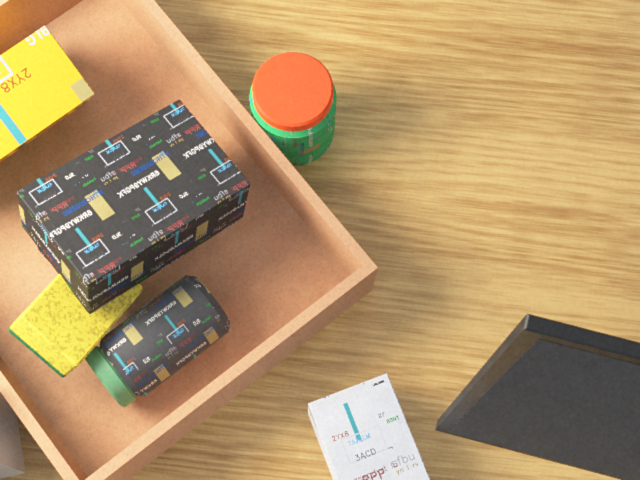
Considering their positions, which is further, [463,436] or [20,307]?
[20,307]

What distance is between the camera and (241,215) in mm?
967

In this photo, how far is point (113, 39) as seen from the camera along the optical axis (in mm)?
1065

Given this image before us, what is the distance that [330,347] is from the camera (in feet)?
3.237

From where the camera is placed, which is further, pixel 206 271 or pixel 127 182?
pixel 206 271

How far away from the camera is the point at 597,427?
0.688 metres

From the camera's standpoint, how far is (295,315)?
3.252 feet

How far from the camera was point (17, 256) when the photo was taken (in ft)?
3.292

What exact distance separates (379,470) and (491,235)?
0.811ft

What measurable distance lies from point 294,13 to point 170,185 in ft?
0.856

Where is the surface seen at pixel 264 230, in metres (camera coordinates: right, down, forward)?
(-0.050, -0.009, 1.013)

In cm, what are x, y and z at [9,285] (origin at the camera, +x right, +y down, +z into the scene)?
(-27.4, 4.0, 99.6)

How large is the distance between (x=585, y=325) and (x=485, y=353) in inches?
3.66

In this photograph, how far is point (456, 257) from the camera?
101.2cm

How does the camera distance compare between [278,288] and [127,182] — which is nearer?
[127,182]

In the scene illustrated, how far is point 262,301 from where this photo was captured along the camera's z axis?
3.263 ft

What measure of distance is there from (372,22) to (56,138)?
1.037 feet
